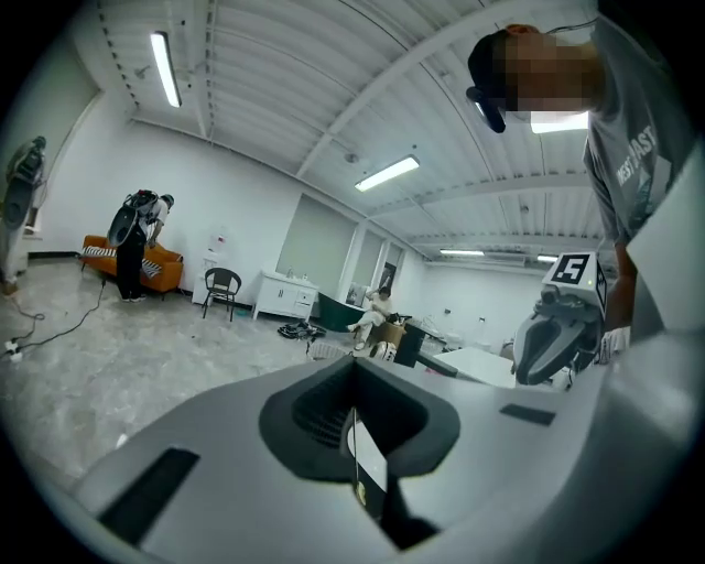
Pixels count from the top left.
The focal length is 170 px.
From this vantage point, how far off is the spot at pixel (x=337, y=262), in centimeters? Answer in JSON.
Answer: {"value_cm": 387.4}
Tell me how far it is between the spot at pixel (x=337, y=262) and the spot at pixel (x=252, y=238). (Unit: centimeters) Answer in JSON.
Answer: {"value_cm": 190.3}
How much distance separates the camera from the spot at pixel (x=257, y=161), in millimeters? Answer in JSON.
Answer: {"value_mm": 2479}
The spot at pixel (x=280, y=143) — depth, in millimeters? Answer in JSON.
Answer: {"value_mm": 2162}
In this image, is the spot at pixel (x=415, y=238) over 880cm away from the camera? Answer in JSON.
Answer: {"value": false}
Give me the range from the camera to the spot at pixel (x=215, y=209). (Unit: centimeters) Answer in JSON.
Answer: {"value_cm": 224.4}
